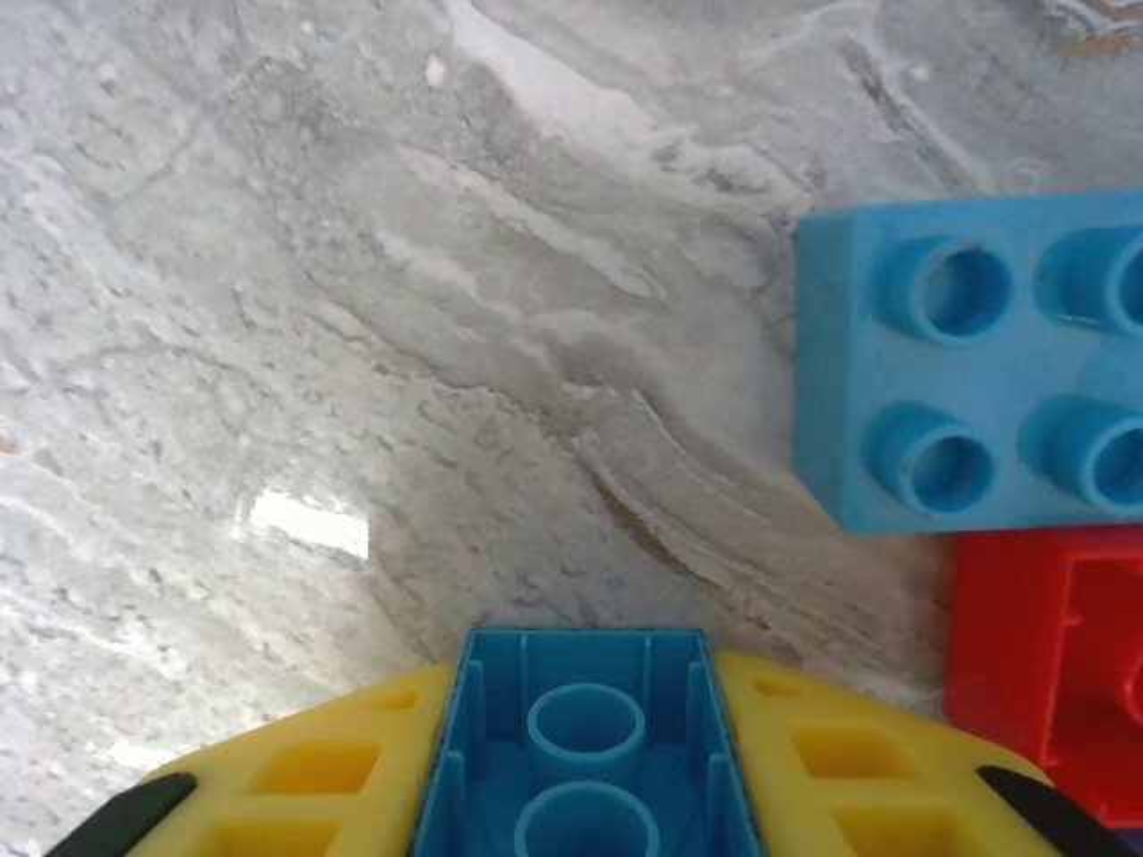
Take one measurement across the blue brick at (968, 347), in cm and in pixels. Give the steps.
True span ≈ 3.1 cm
Endpoints: (968, 200), (968, 529)
Span in pixels = 529 − 200 = 329 px
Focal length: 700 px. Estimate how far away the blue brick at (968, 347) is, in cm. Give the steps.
Distance = focal length × true span ÷ span in pixels = 700 × 3.1 ÷ 329 = 6.6 cm
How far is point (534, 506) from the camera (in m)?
0.09
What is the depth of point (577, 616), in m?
0.09
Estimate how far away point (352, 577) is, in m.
0.09
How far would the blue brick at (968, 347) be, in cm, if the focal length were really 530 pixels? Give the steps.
Distance = focal length × true span ÷ span in pixels = 530 × 3.1 ÷ 329 = 5.0 cm
